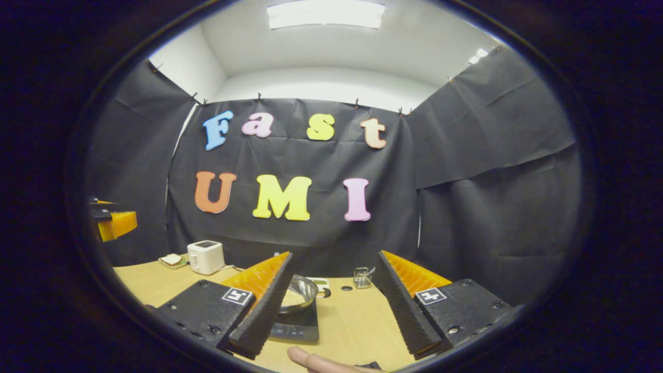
Guess how far the surface at <395, 137> is from the lens.
Answer: about 120.6 cm
For the steel pot at <301, 289> and the surface at <380, 143>, whose distance to the camera is larger?
Answer: the surface at <380, 143>
Find the depth of the surface at <219, 94>.
Answer: about 134.7 cm
How far is the steel pot at <301, 289> to the surface at <219, 94>?
Answer: about 232.6 cm
Are the camera and the surface at <293, 216> separated by more than 60 cm? Return a boolean.
Answer: true
depth from camera for the surface at <475, 195>
Answer: about 61.7 cm
